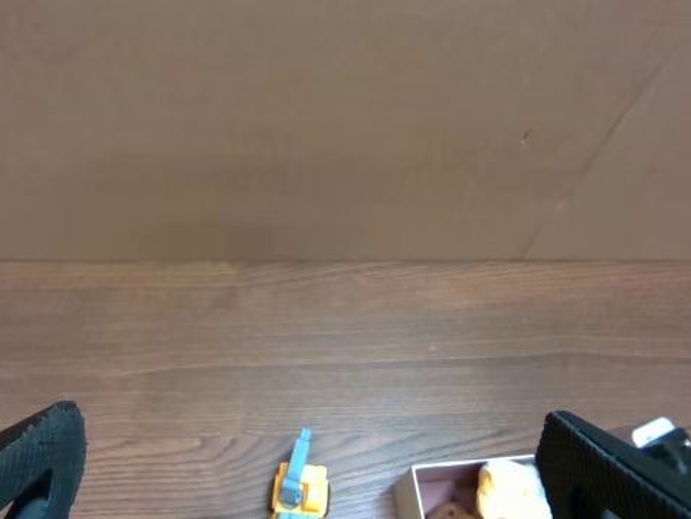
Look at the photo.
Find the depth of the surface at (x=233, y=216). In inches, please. 23.7 inches.
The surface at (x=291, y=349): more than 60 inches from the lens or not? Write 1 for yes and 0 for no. 0
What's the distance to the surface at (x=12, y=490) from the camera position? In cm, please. 6.9 centimetres.
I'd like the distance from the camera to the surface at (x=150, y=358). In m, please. 0.579 metres.
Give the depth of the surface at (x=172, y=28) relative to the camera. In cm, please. 39.2 centimetres.
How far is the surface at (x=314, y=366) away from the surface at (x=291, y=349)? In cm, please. 3.8 centimetres.
